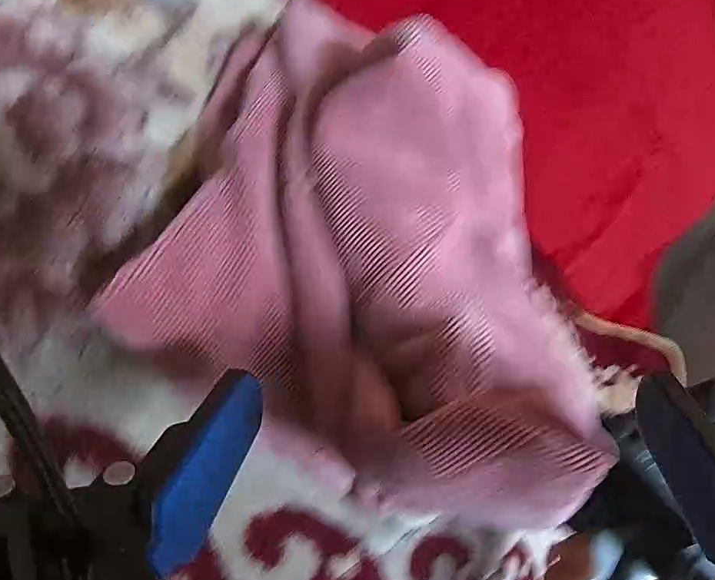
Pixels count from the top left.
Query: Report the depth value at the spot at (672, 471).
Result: approx. 3.2 inches
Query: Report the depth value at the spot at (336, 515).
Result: approx. 8.4 inches
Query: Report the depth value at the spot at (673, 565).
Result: approx. 6.8 inches
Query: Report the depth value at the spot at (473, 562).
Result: approx. 11.0 inches
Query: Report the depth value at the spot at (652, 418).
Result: approx. 3.6 inches
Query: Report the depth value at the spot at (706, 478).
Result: approx. 2.6 inches
